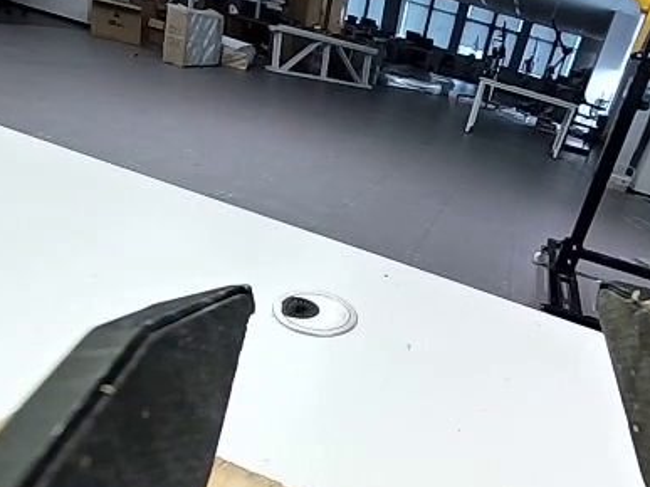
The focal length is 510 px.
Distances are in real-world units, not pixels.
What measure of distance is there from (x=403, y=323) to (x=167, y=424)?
323 mm

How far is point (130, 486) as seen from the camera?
64mm

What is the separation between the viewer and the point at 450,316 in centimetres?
40.3

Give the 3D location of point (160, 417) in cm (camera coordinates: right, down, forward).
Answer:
(-2.2, 2.3, 7.1)

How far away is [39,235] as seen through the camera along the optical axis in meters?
0.41

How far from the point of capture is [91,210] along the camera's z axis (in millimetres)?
463

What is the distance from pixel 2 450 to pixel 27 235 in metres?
0.40

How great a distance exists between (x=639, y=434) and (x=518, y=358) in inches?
12.20

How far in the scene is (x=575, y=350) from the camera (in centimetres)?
38.7

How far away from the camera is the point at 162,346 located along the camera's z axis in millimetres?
73

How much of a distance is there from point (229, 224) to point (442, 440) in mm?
295

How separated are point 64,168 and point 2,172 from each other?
0.167 ft

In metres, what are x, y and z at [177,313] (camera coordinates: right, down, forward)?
(-0.022, 0.010, 0.079)

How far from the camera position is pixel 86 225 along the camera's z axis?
43.8 centimetres

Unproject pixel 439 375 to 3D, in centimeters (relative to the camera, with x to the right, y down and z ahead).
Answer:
(7.6, 8.8, 32.9)

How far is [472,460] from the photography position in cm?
26.3

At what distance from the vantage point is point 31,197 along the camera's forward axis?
466mm
